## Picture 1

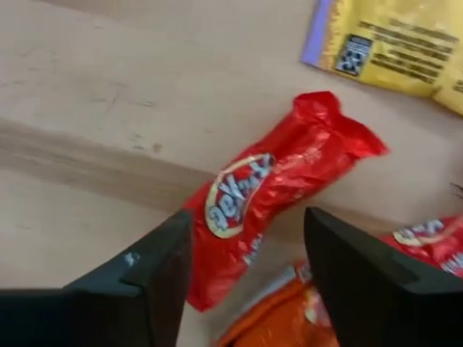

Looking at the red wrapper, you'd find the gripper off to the left in this shot.
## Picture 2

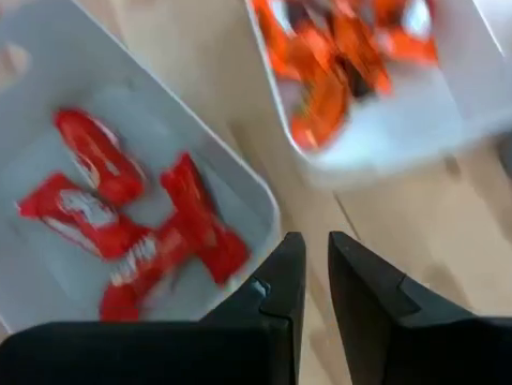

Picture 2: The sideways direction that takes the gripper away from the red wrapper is right.
